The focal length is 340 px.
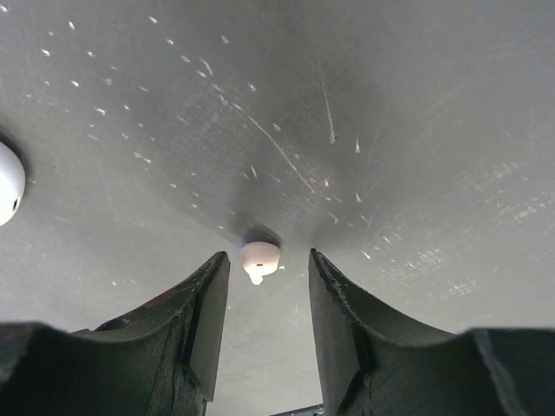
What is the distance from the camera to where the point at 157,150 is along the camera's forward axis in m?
0.132

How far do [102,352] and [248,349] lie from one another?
20.9cm

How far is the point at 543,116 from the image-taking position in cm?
9.8

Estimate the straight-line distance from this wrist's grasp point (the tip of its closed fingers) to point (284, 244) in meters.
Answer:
0.010

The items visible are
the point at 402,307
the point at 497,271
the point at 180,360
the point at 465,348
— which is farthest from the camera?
the point at 402,307

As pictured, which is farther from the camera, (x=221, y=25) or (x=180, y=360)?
(x=221, y=25)

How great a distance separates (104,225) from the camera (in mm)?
170

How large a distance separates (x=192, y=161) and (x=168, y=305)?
0.209 feet

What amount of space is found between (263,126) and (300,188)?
0.029m

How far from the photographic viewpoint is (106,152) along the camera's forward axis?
137 millimetres

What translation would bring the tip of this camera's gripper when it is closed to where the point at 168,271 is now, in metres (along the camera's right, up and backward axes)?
(-0.056, -0.013, -0.039)

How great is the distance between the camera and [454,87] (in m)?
0.097

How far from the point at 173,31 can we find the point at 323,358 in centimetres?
10.9

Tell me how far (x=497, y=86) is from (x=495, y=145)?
20 millimetres

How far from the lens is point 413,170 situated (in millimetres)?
117

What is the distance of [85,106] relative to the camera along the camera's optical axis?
0.407 feet

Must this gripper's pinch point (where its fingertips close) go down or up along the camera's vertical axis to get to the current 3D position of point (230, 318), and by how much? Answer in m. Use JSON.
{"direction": "down", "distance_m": 0.047}

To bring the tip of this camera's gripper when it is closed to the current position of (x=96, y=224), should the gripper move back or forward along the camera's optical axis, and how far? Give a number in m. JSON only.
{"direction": "forward", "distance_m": 0.022}

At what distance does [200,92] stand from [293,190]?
49 millimetres

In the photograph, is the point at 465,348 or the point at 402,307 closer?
the point at 465,348

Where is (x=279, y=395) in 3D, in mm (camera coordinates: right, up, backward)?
(2, -155, -284)

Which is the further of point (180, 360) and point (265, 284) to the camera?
point (265, 284)

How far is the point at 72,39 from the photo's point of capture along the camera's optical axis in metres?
0.108

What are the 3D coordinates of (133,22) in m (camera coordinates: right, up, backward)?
(-0.043, 0.056, -0.101)

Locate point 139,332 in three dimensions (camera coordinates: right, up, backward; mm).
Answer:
(-26, -23, -64)

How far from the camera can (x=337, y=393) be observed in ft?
0.272

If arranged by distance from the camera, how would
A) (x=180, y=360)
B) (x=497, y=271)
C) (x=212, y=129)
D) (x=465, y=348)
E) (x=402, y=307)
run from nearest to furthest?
(x=465, y=348) → (x=180, y=360) → (x=212, y=129) → (x=497, y=271) → (x=402, y=307)
